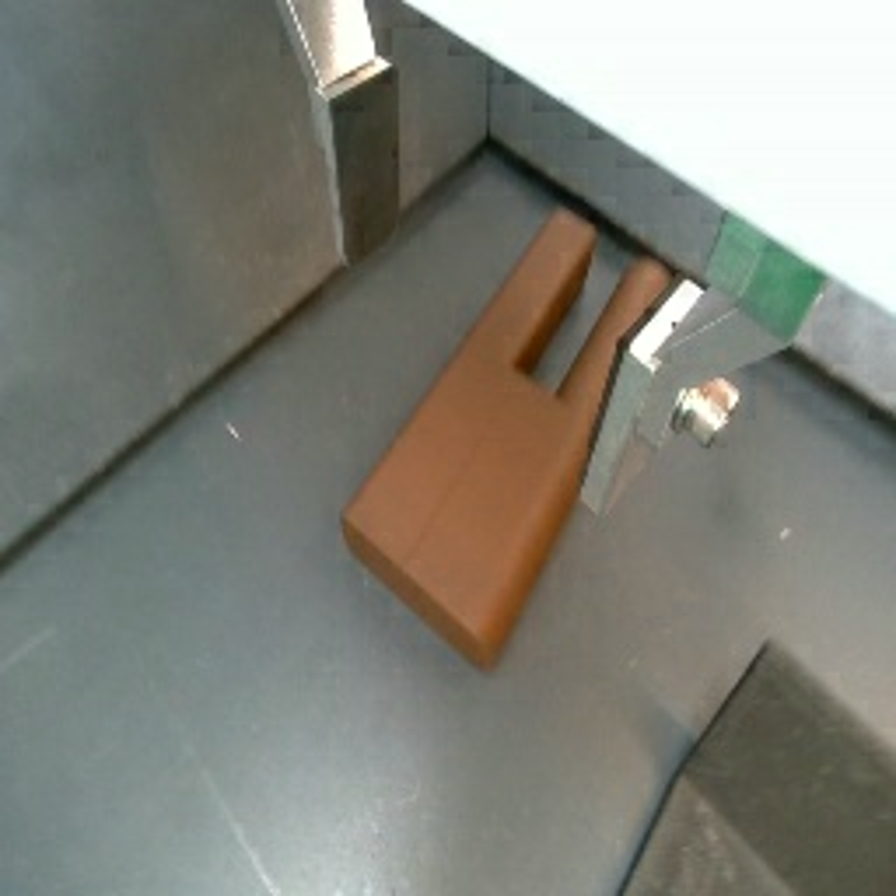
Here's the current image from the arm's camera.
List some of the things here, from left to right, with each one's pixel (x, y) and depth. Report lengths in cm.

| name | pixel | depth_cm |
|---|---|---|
| brown two-pronged block | [470, 498] | 18.9 |
| dark gray block | [785, 789] | 15.2 |

